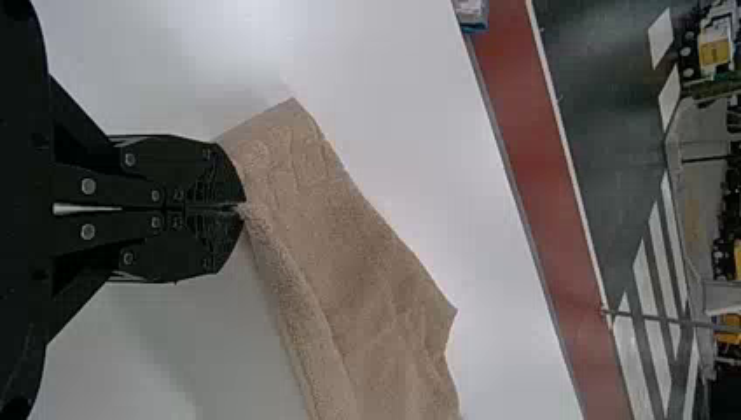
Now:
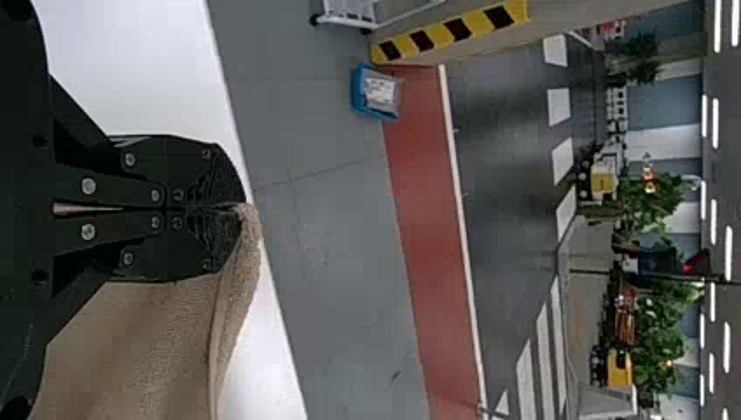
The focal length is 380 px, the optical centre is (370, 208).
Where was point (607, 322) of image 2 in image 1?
[727, 213]
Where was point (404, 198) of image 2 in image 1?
[503, 112]
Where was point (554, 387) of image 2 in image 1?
[674, 285]
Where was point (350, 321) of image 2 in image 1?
hidden
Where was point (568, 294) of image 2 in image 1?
[681, 188]
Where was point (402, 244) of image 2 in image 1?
[508, 159]
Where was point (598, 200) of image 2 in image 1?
[709, 75]
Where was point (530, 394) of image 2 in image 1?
[649, 294]
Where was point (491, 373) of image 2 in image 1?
[610, 278]
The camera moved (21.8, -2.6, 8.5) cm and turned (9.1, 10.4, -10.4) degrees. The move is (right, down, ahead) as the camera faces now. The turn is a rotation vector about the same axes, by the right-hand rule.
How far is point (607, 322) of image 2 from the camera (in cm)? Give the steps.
Same point in image 1: (727, 213)
Lens distortion: small
With the camera's turn undone = (727, 213) rotated by (-9.1, -10.4, 10.4) degrees = (611, 321)
Shift in x = 611 - 607 = 4 px, too small to triangulate
Depth by eye ≈ 917.0 cm
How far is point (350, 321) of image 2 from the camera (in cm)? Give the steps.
Same point in image 1: hidden, so can't triangulate
Depth by eye ≈ 188.3 cm
